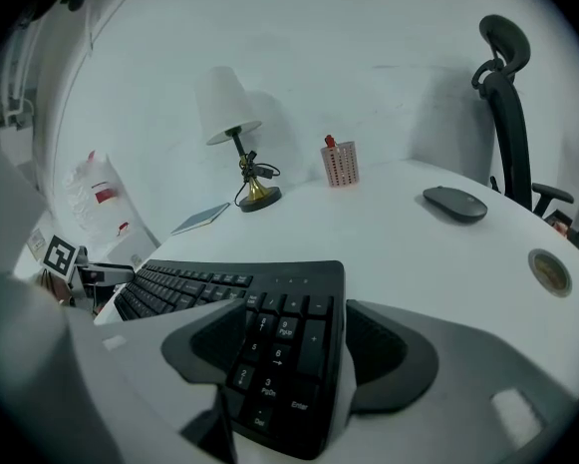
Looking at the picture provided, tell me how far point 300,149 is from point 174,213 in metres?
0.627

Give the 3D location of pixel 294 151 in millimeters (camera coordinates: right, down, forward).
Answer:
(15, -256, 442)

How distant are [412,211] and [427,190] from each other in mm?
60

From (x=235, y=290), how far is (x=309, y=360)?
0.274 ft

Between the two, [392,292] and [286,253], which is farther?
[286,253]

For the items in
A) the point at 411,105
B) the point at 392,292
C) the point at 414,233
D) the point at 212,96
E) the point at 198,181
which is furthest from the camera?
the point at 198,181

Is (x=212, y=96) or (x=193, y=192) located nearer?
(x=212, y=96)

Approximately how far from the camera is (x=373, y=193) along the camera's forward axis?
274 millimetres

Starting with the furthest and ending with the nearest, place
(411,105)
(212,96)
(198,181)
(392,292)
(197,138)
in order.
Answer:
(198,181)
(197,138)
(411,105)
(212,96)
(392,292)

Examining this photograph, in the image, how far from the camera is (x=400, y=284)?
0.378ft

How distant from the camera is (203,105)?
26.8cm

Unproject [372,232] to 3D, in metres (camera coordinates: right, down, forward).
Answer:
(0.109, 0.002, 0.184)

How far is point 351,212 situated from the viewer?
24.3 cm

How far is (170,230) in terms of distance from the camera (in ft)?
2.200

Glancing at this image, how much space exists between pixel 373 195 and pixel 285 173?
30.7 centimetres

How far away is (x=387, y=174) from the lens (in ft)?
1.104

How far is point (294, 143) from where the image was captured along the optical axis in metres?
0.429

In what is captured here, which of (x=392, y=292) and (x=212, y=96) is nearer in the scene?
(x=392, y=292)

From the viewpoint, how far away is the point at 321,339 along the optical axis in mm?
93

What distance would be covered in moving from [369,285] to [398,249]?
5.9cm

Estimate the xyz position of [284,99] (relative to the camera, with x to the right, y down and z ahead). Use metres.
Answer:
(-0.018, -0.395, 0.360)

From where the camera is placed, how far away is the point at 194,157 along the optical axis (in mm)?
474

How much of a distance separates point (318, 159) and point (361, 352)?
48.6 cm
